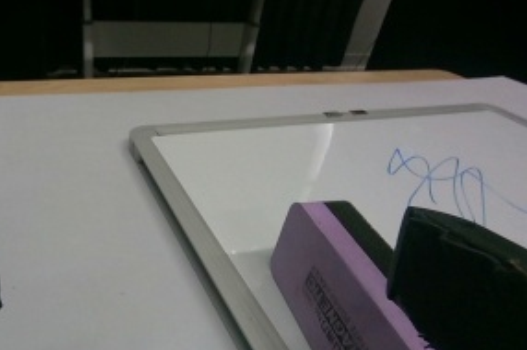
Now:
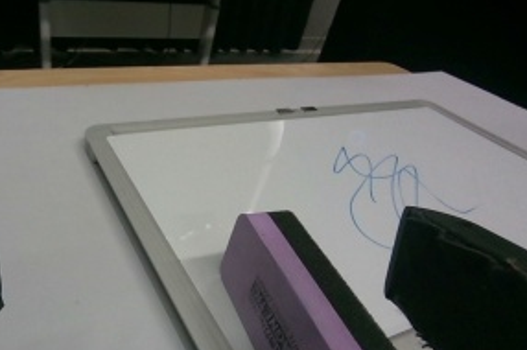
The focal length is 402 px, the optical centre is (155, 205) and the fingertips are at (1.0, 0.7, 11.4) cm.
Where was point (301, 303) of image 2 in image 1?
[363, 289]
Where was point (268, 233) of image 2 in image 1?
[324, 220]
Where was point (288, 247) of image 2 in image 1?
[346, 235]
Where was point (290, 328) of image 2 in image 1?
[351, 319]
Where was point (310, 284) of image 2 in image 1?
[373, 271]
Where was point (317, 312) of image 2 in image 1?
[382, 298]
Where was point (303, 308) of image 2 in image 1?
[366, 295]
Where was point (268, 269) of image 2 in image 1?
[325, 258]
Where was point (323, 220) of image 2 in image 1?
[379, 219]
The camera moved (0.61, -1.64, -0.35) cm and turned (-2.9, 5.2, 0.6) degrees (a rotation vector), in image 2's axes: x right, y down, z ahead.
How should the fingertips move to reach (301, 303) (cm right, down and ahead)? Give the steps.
Same point in image 1: (363, 289)
Lens distortion: small
With the camera's turn undone = (363, 289) rotated by (2.9, -5.2, -0.6) degrees = (318, 263)
Parallax in y = 263 - 303 = -40 px
Pixels from centre = 263 - 205 = 58 px
Depth = (focal length * move down - pixels from centre * move ahead) / parallax = (402 * (-1.64) - 58 * (-0.35)) / (-40) = (-659.28 - (-20.3)) / (-40) = -638.98 / (-40) = 16.0 cm
Right of the camera = (x - centre x) * depth / focal length = (301 - 155) * 16.0 / 402 = 5.8 cm
Down from the camera = (y - centre y) * depth / focal length = (303 - 205) * 16.0 / 402 = 3.9 cm
From the fingertips = (right, down, depth) - fingertips = (5.8, 3.9, 16.0) - (1.0, 0.7, 11.4) = (4.8, 3.2, 4.6) cm
Between the fingers? no
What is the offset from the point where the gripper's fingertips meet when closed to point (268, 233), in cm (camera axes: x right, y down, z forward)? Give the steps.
Same point in image 1: (324, 220)
Lens distortion: small
With the camera's turn undone = (324, 220) rotated by (2.9, -5.2, -0.6) degrees = (282, 198)
Parallax in y = 198 - 233 = -35 px
Pixels from centre = 198 - 205 = -7 px
Depth = (focal length * move down - pixels from centre * move ahead) / parallax = (402 * (-1.64) - (-7) * (-0.35)) / (-35) = (-659.28 - 2.45) / (-35) = -661.73 / (-35) = 18.9 cm
Right of the camera = (x - centre x) * depth / focal length = (268 - 155) * 18.9 / 402 = 5.3 cm
Down from the camera = (y - centre y) * depth / focal length = (233 - 205) * 18.9 / 402 = 1.3 cm
From the fingertips = (right, down, depth) - fingertips = (5.3, 1.3, 18.9) - (1.0, 0.7, 11.4) = (4.3, 0.6, 7.5) cm
Between the fingers? no
